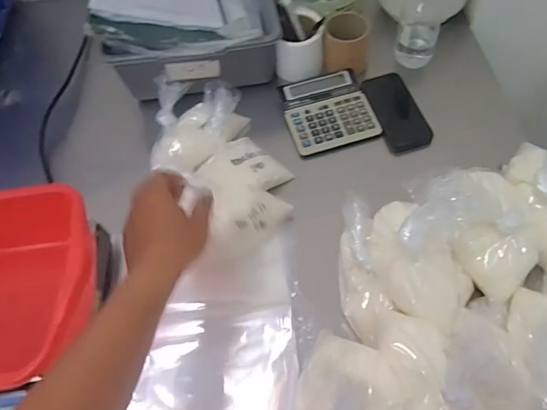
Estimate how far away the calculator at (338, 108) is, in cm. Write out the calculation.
Edges: (285, 123), (368, 100)
True span ≈ 15.3 cm
Apparent span = sqrt((368 - 285)^2 + (123 - 100)^2) = 86 px
Focal length ≈ 430 px
Depth = focal length * true span / apparent span = 430 * 15.3 / 86 = 76.5 cm
